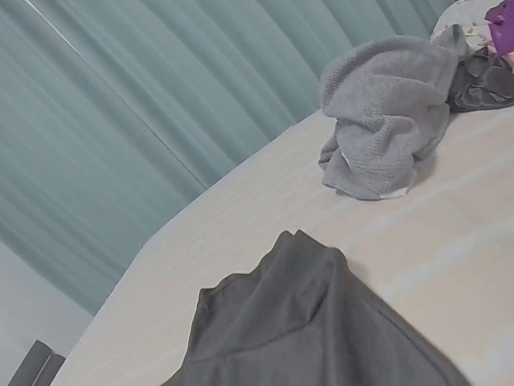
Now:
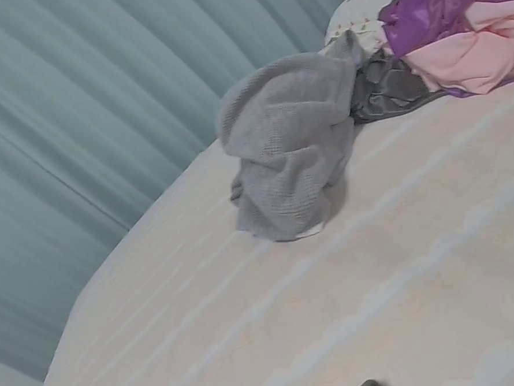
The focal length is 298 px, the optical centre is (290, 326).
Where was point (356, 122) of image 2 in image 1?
[452, 110]
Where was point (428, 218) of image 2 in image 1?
[510, 193]
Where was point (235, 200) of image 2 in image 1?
[323, 163]
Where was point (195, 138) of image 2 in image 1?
[288, 114]
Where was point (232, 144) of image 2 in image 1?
[333, 105]
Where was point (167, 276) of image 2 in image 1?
[242, 226]
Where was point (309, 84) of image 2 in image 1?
[414, 64]
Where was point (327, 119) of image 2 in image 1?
[426, 99]
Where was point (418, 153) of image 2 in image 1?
[509, 141]
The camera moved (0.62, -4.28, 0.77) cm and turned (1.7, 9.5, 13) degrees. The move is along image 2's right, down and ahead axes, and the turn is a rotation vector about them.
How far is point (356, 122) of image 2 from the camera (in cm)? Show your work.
Same point in image 1: (452, 110)
Lens distortion: too large to triangulate
Depth by eye: about 31.7 cm
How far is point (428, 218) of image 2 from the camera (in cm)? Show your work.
Same point in image 1: (510, 193)
Lens distortion: too large to triangulate
Depth by eye: about 18.6 cm
